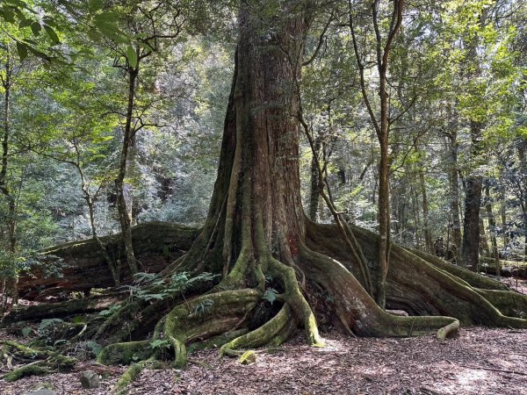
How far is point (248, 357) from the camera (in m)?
3.88
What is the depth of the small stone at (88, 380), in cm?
316.6
